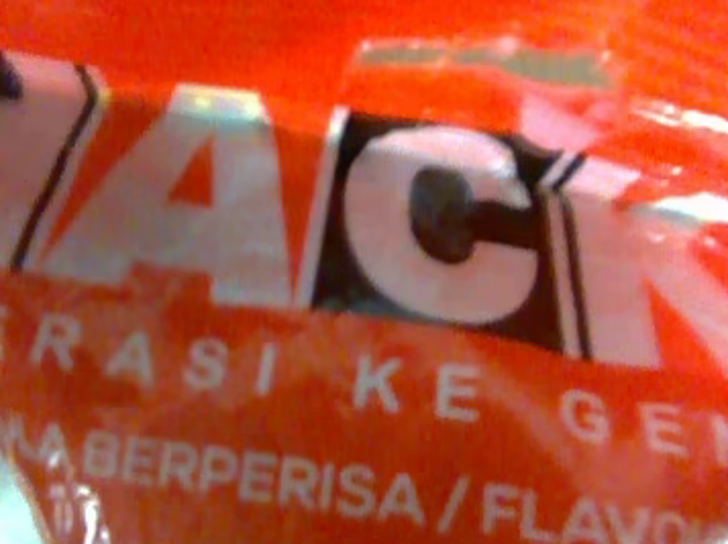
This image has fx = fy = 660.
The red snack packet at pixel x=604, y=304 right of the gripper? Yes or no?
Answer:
yes
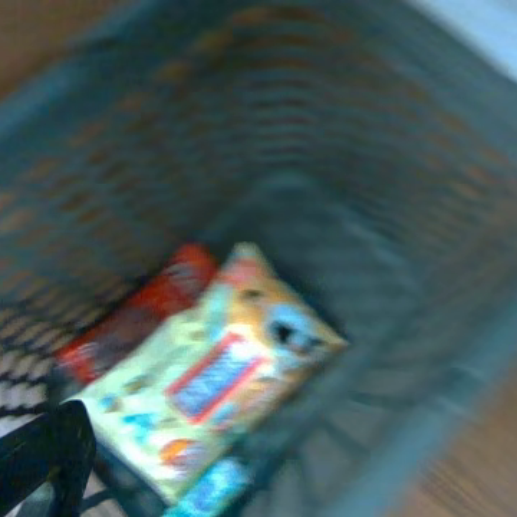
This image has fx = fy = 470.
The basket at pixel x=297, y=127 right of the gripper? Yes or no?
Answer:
no
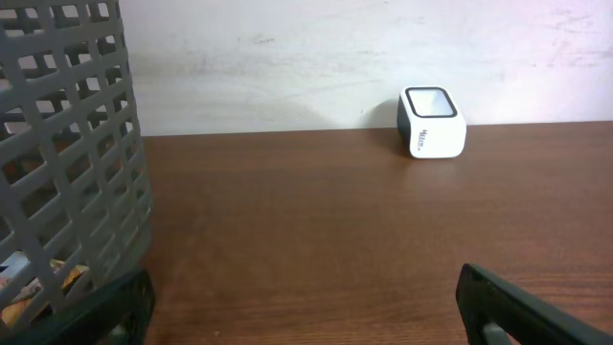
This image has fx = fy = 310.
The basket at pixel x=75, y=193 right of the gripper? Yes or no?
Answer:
no
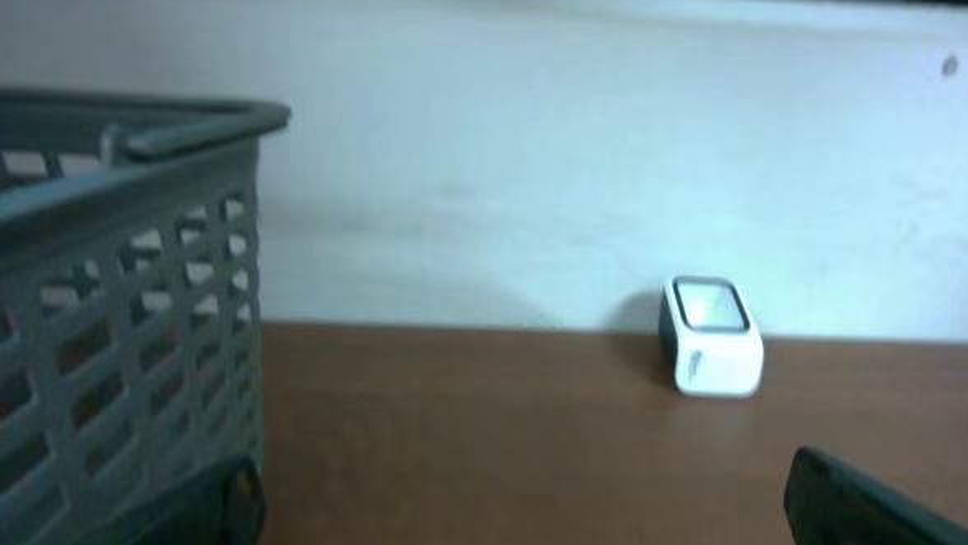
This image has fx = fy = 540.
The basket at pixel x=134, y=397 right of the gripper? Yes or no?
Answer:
no
